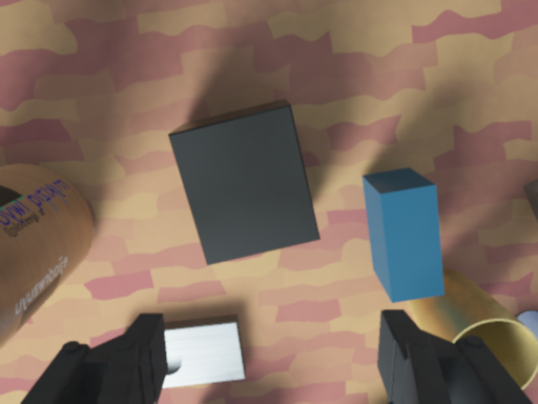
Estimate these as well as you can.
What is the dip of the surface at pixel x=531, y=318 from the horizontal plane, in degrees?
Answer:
0°
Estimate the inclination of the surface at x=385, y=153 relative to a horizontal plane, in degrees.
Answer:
0°
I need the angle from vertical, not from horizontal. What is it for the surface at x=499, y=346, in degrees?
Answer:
3°
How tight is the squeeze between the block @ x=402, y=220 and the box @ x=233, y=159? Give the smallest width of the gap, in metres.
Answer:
0.030 metres
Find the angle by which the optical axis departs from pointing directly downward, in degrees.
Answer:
16°
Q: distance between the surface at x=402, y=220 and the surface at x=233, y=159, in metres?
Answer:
0.082 metres
